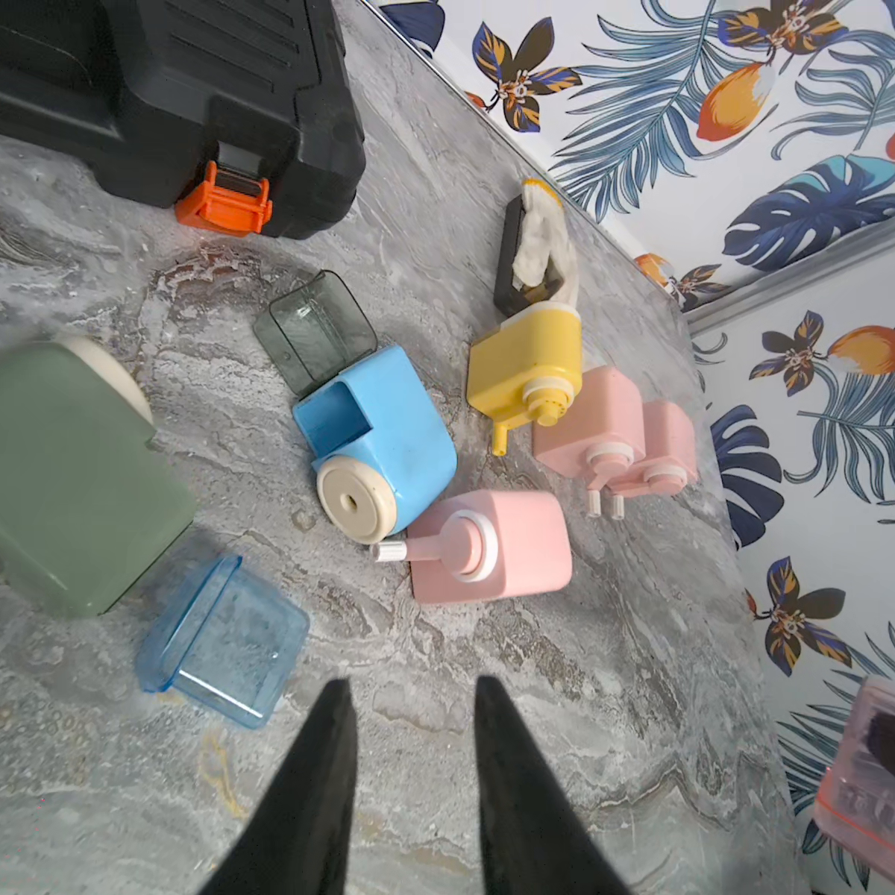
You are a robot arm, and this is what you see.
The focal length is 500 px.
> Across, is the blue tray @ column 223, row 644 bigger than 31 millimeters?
yes
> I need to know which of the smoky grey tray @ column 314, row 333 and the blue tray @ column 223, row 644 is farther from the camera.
smoky grey tray
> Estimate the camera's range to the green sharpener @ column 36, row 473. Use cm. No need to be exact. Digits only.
16
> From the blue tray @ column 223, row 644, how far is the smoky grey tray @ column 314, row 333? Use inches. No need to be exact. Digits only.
6
